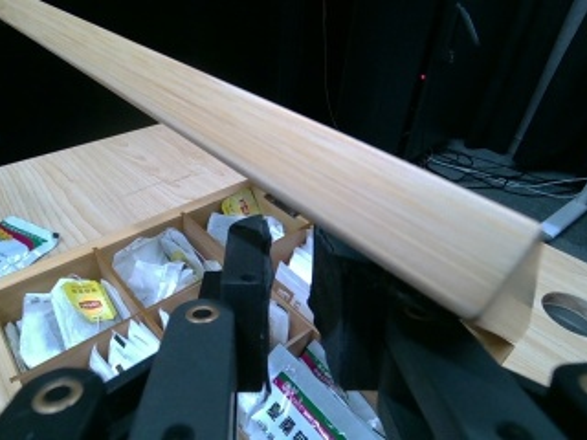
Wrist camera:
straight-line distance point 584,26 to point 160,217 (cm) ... 201.5
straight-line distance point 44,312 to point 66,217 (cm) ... 19.7
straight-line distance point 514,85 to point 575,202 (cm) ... 60.5
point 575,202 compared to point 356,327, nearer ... point 356,327
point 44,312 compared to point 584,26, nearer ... point 44,312
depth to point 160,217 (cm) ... 29.1
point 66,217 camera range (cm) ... 39.3
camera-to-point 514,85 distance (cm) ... 190.0
